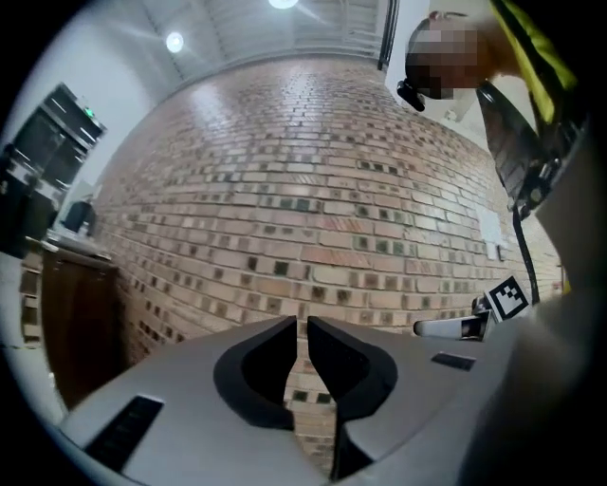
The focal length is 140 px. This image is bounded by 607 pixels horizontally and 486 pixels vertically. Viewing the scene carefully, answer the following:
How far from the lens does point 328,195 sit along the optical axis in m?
0.52

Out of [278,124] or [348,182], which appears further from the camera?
[278,124]

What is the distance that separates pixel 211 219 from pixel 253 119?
743mm

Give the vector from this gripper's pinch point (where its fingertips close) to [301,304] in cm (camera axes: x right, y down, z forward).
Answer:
(-1.5, 13.5, 30.8)

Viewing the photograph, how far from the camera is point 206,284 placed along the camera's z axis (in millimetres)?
452

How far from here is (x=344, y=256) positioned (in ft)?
1.48

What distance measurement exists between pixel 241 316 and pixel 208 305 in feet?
0.45

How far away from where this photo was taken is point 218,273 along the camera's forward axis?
46.0cm

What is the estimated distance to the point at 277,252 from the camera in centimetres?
46.9

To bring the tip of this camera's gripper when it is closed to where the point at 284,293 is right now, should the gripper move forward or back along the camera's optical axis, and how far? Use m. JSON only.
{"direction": "forward", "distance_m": 0.320}

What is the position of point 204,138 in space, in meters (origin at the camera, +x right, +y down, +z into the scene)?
(-0.680, -0.720, 0.735)

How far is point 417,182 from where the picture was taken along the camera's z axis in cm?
51.5

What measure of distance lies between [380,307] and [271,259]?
1.265 feet

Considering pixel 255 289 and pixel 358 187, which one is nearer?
pixel 255 289

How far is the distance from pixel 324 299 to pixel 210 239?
476 millimetres

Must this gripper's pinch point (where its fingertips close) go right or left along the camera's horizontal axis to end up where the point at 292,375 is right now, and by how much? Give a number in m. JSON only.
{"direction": "left", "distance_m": 0.042}

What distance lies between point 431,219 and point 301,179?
0.56 metres

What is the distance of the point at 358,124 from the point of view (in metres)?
0.64

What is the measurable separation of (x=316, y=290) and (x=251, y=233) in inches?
11.76

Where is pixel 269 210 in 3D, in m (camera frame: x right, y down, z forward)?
(-0.126, -0.122, 0.520)

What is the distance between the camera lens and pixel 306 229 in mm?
488

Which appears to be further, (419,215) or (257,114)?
(257,114)

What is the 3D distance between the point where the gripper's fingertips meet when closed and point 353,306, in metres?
0.36

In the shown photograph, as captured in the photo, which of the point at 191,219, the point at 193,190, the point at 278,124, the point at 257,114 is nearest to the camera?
the point at 191,219

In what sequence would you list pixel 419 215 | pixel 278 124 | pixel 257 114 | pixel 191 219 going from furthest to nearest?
pixel 257 114 > pixel 278 124 > pixel 191 219 > pixel 419 215

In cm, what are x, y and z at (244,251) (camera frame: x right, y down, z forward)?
(-20.7, 2.9, 47.8)

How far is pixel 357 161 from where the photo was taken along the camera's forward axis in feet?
1.84
